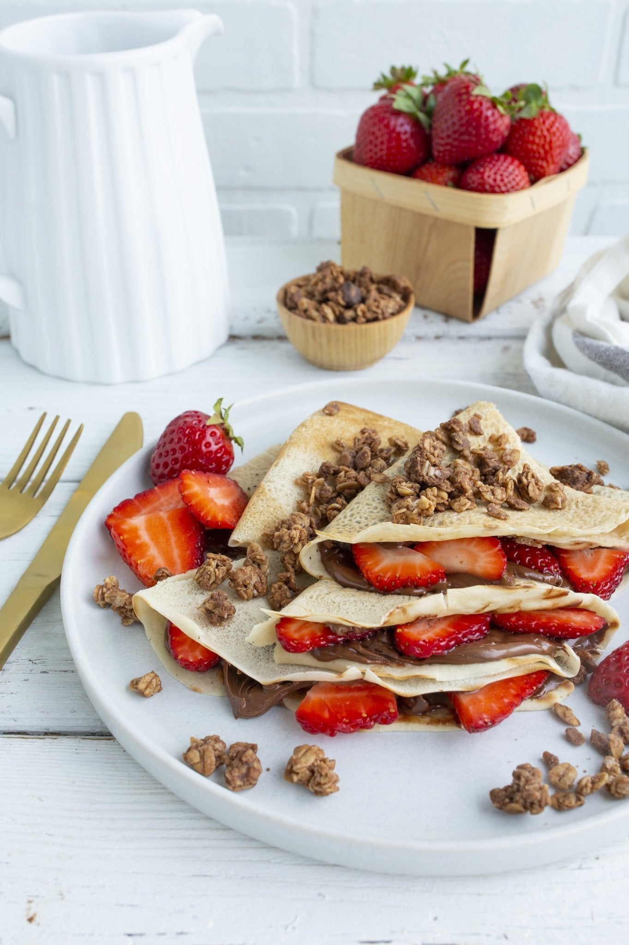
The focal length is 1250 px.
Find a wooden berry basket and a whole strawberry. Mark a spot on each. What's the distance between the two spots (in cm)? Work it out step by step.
Wooden berry basket: at (448, 232), depth ≈ 66.5 cm
Whole strawberry: at (537, 133), depth ≈ 65.6 cm
Offset in the image plane ≈ 6.8 cm
Depth offset = 66.5 - 65.6 = 0.9 cm
Straight-line distance = √(offset in the image plane² + depth offset²) = √(6.8² + 0.9²) = 6.9 cm
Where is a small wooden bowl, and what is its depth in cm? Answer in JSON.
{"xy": [343, 337], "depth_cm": 62.5}
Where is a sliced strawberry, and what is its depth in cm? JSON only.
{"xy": [552, 622], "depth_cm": 46.2}
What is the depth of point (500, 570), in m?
0.467
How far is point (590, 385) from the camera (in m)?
0.583
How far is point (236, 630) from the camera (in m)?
0.465
